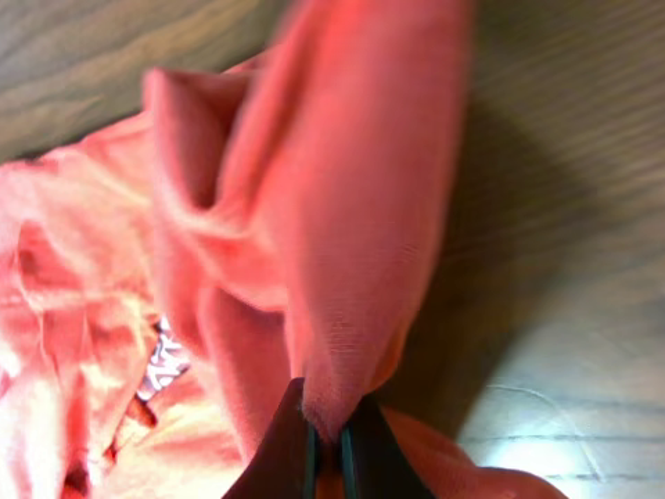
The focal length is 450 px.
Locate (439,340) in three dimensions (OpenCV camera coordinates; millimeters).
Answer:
(52, 44, 219)

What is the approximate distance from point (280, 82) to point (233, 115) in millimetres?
31

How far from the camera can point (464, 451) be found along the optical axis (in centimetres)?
22.4

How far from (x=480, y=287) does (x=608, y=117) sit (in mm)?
88

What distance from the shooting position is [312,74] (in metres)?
0.17

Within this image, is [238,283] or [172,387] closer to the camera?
[238,283]

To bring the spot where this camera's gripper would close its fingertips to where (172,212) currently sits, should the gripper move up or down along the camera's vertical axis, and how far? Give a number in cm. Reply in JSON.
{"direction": "up", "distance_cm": 5.1}

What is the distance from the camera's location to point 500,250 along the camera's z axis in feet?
0.67

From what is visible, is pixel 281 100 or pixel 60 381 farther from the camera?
pixel 60 381

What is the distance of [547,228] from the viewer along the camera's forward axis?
0.20 m

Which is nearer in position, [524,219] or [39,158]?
[524,219]

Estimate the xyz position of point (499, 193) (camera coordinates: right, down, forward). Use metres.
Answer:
(0.074, -0.025, 0.201)

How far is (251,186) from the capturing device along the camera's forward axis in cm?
18.3

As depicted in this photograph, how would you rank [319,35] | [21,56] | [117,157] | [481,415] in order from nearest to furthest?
1. [319,35]
2. [481,415]
3. [117,157]
4. [21,56]

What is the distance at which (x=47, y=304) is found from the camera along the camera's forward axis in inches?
11.11

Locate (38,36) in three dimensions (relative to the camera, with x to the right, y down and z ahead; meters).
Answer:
(-0.178, -0.129, 0.266)

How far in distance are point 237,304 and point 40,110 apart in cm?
18.8

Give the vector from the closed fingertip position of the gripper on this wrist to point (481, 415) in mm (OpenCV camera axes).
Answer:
(74, 46, 123)

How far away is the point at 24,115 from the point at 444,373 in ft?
0.97

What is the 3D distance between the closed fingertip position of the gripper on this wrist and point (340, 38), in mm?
131

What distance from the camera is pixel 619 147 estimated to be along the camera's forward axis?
18.4cm

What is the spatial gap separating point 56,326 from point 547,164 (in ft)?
0.97

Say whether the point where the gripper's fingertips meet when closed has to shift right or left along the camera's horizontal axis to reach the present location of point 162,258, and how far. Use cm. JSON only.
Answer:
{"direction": "left", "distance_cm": 8.0}

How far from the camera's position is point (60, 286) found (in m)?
0.28

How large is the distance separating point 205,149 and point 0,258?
7.96 inches

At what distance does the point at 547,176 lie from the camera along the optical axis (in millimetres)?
194

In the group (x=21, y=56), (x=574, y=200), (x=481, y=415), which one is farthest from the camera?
(x=21, y=56)
